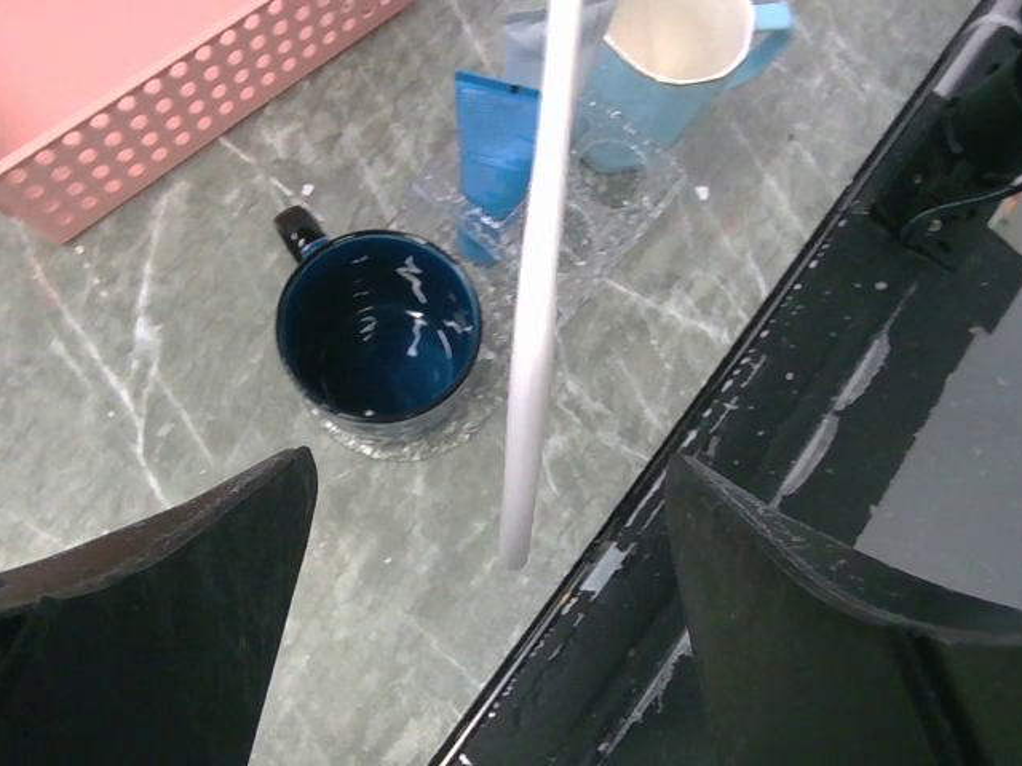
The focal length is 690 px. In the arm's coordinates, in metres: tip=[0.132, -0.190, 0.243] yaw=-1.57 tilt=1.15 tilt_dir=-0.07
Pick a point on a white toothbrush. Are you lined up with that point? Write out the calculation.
White toothbrush: pixel (545, 238)
Where the gripper would land if lowered vertically: (438, 529)
Gap right in the image ≈ 0.007 m
Gap up in the image ≈ 0.042 m
Image right, in the arm's axes = (cos(yaw), sin(yaw)) = (cos(-1.57), sin(-1.57)) = (0.001, -1.000)
Image up, in the arm's axes = (-sin(yaw), cos(yaw)) = (1.000, 0.001)
Move = gap right · image right + gap up · image up = 0.007 · (0.001, -1.000) + 0.042 · (1.000, 0.001) = (0.042, -0.007) m
Target = tip + move = (0.132, -0.190) + (0.042, -0.007) = (0.174, -0.197) m
Distance to move = √(0.042² + (-0.007)²) = 0.043 m
Lined up (within 0.02 m)? 0.043 ≥ 0.02, so no
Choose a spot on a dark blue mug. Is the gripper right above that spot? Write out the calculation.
Dark blue mug: pixel (380, 310)
Where the gripper would land if lowered vertically: (438, 529)
Gap right in the image ≈ -0.036 m
Gap up in the image ≈ 0.110 m
Image right, in the arm's axes = (cos(yaw), sin(yaw)) = (cos(-1.57), sin(-1.57)) = (0.001, -1.000)
Image up, in the arm's axes = (-sin(yaw), cos(yaw)) = (1.000, 0.001)
Move = gap right · image right + gap up · image up = -0.036 · (0.001, -1.000) + 0.110 · (1.000, 0.001) = (0.110, 0.036) m
Target = tip + move = (0.132, -0.190) + (0.110, 0.036) = (0.242, -0.154) m
Distance to move = √(0.110² + 0.036²) = 0.116 m
Lined up (within 0.02 m)? 0.116 ≥ 0.02, so no
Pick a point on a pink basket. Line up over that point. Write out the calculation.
Pink basket: pixel (42, 102)
Where the gripper would land if lowered vertically: (438, 529)
Gap right in the image ≈ -0.237 m
Gap up in the image ≈ 0.234 m
Image right, in the arm's axes = (cos(yaw), sin(yaw)) = (cos(-1.57), sin(-1.57)) = (0.001, -1.000)
Image up, in the arm's axes = (-sin(yaw), cos(yaw)) = (1.000, 0.001)
Move = gap right · image right + gap up · image up = -0.237 · (0.001, -1.000) + 0.234 · (1.000, 0.001) = (0.234, 0.237) m
Target = tip + move = (0.132, -0.190) + (0.234, 0.237) = (0.366, 0.047) m
Distance to move = √(0.234² + 0.237²) = 0.333 m
Lined up already (within 0.02 m)? 0.333 ≥ 0.02, so no
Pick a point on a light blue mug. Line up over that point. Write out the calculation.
Light blue mug: pixel (681, 51)
Where the gripper would land if lowered vertically: (438, 529)
Gap right in the image ≈ 0.104 m
Gap up in the image ≈ 0.226 m
Image right, in the arm's axes = (cos(yaw), sin(yaw)) = (cos(-1.57), sin(-1.57)) = (0.001, -1.000)
Image up, in the arm's axes = (-sin(yaw), cos(yaw)) = (1.000, 0.001)
Move = gap right · image right + gap up · image up = 0.104 · (0.001, -1.000) + 0.226 · (1.000, 0.001) = (0.226, -0.104) m
Target = tip + move = (0.132, -0.190) + (0.226, -0.104) = (0.358, -0.294) m
Distance to move = √(0.226² + (-0.104)²) = 0.249 m
Lined up already (within 0.02 m)? 0.249 ≥ 0.02, so no
